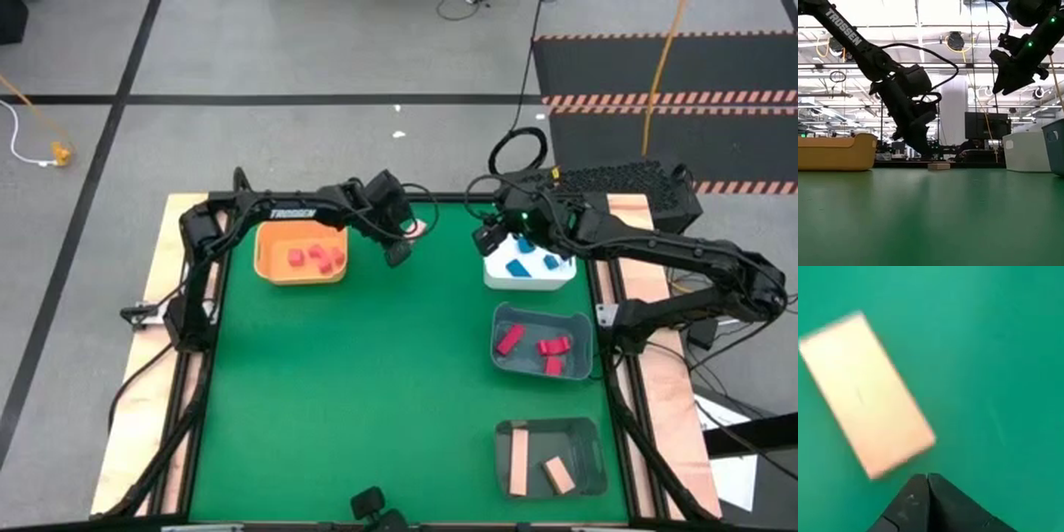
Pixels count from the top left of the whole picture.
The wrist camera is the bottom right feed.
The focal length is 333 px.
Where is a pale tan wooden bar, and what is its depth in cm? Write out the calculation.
Location: (866, 393)
Edge pixels: (828, 325), (905, 462)
Apparent size = sqrt((905 - 828)^2 + (462 - 325)^2) = 157 px
True size ≈ 6.4 cm
Distance from the camera = focal length * true size / apparent size = 333 * 6.4 / 157 = 13.6 cm
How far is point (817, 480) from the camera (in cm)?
13.4
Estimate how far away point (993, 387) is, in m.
0.148
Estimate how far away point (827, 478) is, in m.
0.134
